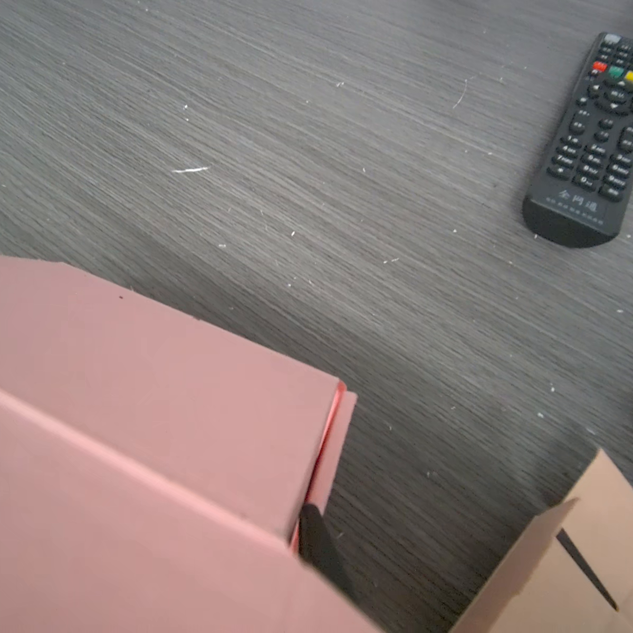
Question: If the camera pans left, will the remote drift toward the middle of the frame?
1: yes 2: no
Answer: 2

Question: Would the remote be on the right or left hand side of a person facing the camera head-on?
1: left 2: right
Answer: 1

